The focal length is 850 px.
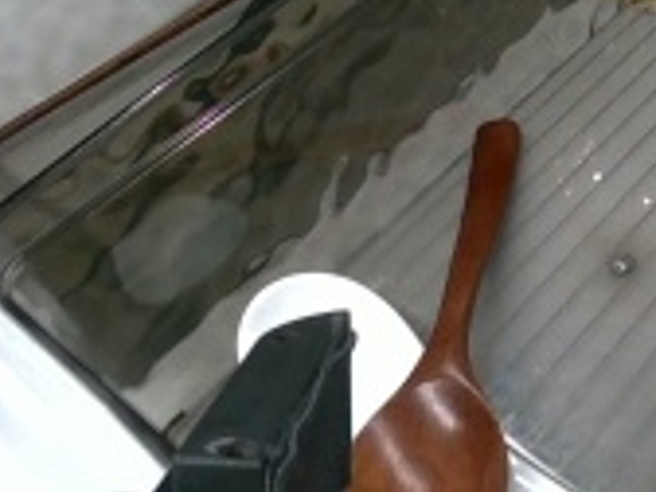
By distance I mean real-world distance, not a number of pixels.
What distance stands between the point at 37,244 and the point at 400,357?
92 mm

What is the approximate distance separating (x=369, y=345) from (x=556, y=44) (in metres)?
0.146

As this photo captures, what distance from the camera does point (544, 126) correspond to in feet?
0.962

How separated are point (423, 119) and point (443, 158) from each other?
1.9 centimetres

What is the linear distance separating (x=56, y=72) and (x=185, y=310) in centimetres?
17.0

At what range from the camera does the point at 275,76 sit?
0.236 meters

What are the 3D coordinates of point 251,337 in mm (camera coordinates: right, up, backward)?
(-20, -25, -235)

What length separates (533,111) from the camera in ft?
0.984

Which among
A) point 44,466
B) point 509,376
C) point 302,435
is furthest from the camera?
point 44,466

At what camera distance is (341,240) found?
278 millimetres

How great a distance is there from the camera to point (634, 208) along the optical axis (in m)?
0.256

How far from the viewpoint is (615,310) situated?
233 millimetres

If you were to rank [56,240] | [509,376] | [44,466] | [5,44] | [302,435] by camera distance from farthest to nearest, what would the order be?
[5,44], [44,466], [509,376], [56,240], [302,435]

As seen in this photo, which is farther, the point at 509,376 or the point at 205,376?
the point at 205,376

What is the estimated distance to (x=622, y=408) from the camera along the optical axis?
21.1 cm

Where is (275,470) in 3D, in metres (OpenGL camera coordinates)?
(-0.004, -0.018, -0.070)

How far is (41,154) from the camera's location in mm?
365

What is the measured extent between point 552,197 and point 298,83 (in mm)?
90

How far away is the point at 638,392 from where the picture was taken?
21.3 centimetres

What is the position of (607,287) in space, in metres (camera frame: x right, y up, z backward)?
(0.081, -0.012, -0.239)

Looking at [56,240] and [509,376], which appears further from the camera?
[509,376]

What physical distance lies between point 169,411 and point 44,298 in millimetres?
64

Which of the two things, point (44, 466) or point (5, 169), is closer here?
point (44, 466)
